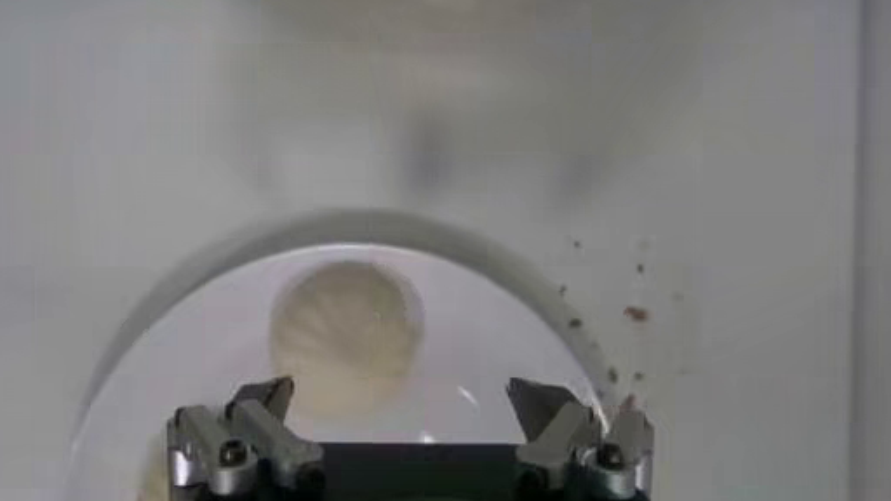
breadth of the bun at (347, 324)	9 centimeters
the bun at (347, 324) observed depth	33 centimeters
